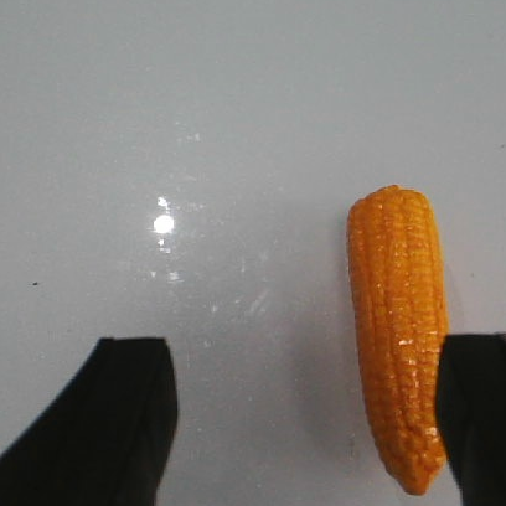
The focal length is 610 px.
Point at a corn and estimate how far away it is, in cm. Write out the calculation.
Position in the image: (392, 232)
Edges: (387, 188), (420, 493)
Size in pixels = sqrt((420 - 387)**2 + (493 - 188)**2) = 307 px
Physical size ~ 13.4 cm
Distance from the camera = focal length * physical size / size in pixels = 610 * 13.4 / 307 = 26.6 cm
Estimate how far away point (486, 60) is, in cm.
38.7
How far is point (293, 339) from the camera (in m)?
0.305
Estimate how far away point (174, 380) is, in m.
0.114
